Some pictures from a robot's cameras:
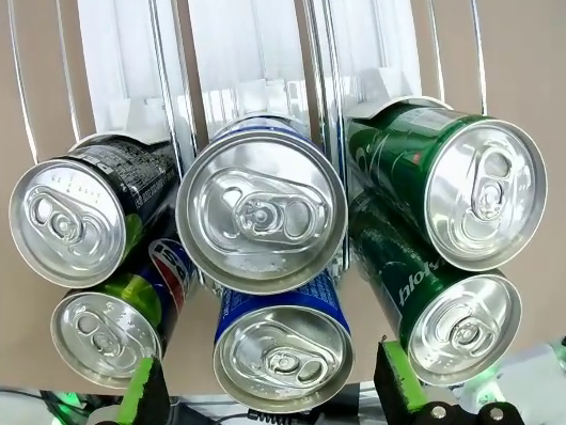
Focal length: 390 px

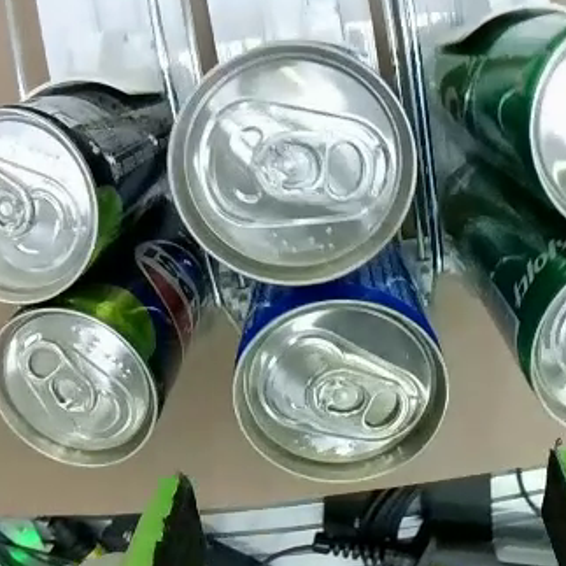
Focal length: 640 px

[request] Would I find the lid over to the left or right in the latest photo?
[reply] left
